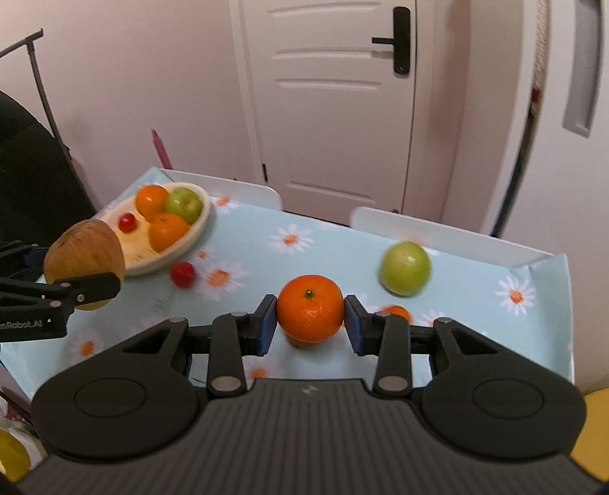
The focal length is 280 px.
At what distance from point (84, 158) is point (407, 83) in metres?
1.17

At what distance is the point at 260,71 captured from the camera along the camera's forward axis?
1158 mm

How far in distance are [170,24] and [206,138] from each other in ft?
1.80

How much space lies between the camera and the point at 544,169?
256 mm

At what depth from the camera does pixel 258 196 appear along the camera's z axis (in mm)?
405

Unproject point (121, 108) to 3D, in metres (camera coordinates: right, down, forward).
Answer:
(-0.630, -0.429, 0.730)

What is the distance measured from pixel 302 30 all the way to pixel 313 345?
1.19m

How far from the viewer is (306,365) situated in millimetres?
233

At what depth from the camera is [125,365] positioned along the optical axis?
55 mm

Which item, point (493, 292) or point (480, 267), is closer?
point (493, 292)

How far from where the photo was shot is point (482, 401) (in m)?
0.04

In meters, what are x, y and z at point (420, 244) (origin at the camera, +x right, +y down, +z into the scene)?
(0.137, 0.010, 0.329)

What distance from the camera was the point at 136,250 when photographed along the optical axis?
35.7 centimetres

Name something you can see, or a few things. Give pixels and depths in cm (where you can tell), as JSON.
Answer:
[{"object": "orange", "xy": [310, 308], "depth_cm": 12.6}, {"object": "table", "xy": [437, 266]}]

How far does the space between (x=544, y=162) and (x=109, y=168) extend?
1098mm

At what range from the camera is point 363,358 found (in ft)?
0.77

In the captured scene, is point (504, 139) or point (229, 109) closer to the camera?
point (504, 139)
